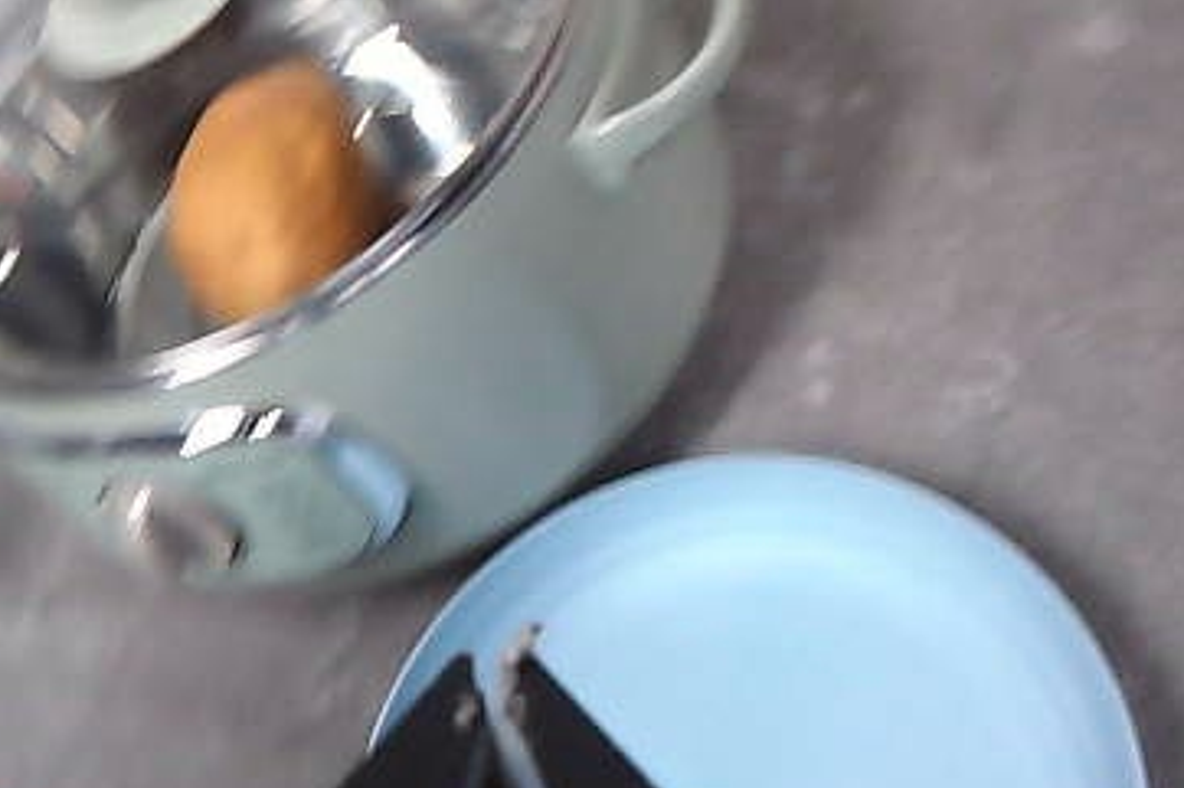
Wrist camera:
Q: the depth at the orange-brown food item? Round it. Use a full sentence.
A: The camera is separated from the orange-brown food item by 44 centimetres.
